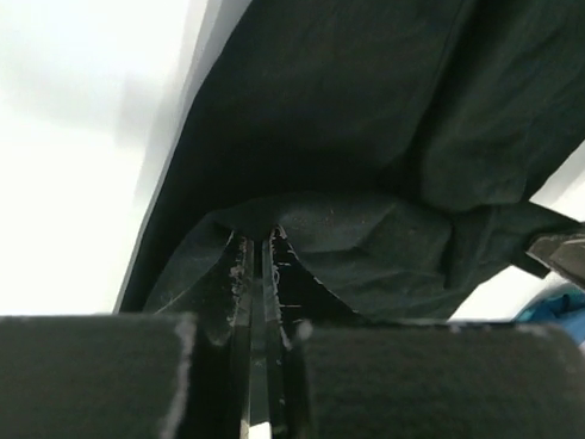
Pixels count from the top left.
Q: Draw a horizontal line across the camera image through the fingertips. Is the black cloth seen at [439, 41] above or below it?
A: The black cloth seen at [439, 41] appears above the fingertips in the camera image.
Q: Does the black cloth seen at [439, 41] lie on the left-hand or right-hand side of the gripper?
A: My answer: right.
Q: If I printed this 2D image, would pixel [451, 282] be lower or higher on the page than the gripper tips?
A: In the 2D image, pixel [451, 282] appears lower than the gripper tips.
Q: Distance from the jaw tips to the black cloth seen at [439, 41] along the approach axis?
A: About 6.5 centimetres along the axis.
